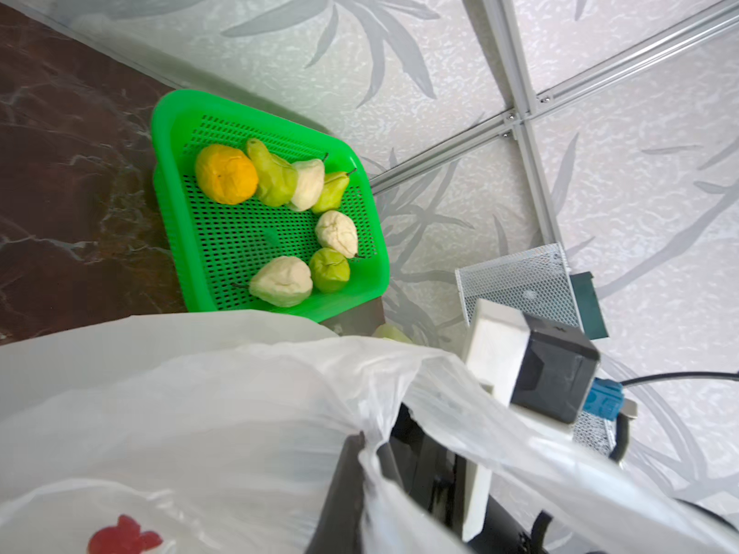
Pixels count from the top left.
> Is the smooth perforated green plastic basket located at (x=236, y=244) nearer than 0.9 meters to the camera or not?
yes
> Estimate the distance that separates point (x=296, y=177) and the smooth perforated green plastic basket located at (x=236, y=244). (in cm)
12.7 centimeters
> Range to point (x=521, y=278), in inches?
21.7 inches
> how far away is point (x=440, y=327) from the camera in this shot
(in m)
0.735 meters
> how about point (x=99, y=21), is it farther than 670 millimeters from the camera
no
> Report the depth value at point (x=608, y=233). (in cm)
56.8 centimeters
